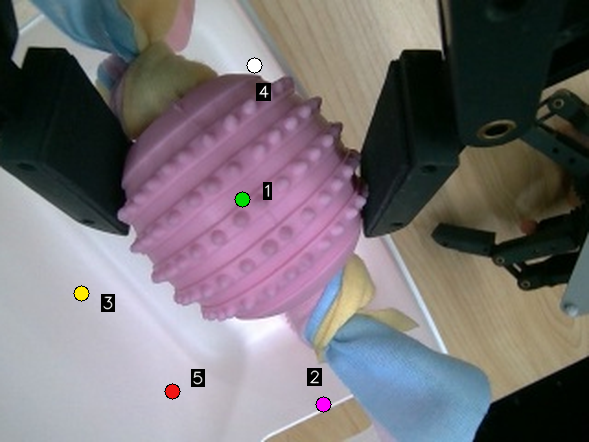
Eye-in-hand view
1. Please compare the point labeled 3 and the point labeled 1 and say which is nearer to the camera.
point labeled 1
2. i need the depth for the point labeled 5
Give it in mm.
273
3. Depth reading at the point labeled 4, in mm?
244
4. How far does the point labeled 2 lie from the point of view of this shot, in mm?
256
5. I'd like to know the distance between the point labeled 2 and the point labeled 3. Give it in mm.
167
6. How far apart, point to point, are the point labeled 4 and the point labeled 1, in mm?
193
